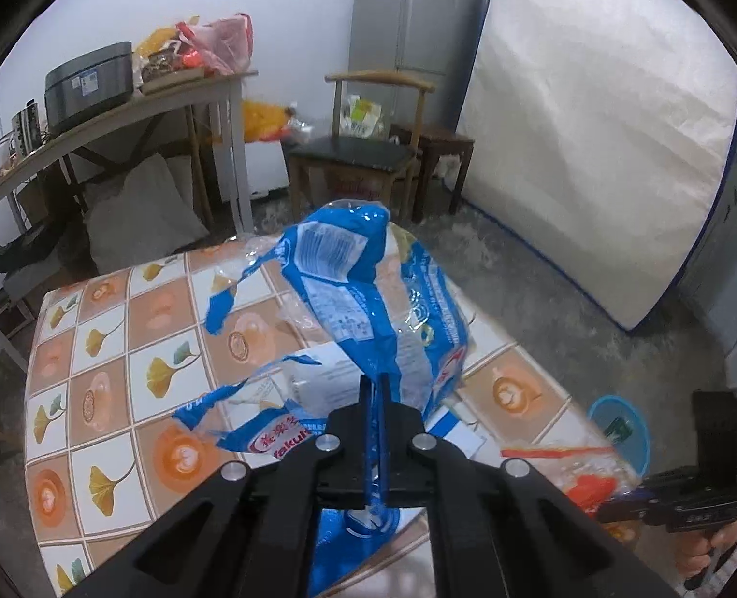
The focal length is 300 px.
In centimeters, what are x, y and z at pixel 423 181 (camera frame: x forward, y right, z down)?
(121.3, 23.8, -51.8)

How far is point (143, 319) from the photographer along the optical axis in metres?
0.273

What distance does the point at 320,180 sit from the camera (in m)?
1.263

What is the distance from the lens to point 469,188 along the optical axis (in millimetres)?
1559

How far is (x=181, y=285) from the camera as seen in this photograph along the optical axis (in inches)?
12.49

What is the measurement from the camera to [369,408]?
9.6 cm

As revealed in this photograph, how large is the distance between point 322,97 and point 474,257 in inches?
57.00

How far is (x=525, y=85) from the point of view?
40.48 inches

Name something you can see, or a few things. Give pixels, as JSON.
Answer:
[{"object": "bench", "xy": [103, 375]}, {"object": "blue Yakult wrapper", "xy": [368, 297]}]

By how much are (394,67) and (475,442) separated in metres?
1.711

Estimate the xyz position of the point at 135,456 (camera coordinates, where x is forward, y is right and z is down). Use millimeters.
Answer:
(166, -200, 131)

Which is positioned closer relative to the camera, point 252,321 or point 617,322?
point 252,321

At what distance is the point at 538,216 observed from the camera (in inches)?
49.21

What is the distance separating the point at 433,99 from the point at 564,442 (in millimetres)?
1790

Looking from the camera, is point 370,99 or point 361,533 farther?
point 370,99

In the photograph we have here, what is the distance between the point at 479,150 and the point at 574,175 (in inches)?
22.29

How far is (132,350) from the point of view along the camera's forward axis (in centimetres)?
24.2
